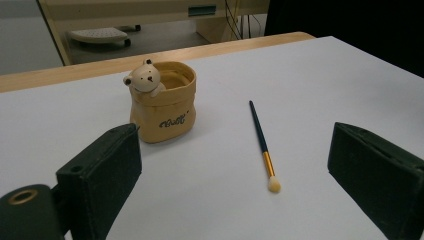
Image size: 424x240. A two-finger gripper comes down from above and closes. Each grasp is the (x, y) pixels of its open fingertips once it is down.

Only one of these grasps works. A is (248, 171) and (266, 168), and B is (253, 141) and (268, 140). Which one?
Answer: B

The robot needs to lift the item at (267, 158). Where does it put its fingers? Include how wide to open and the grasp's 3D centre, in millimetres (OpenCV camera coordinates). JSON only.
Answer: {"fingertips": [[250, 137], [270, 138]], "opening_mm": 28, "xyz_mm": [66, 24, 296]}

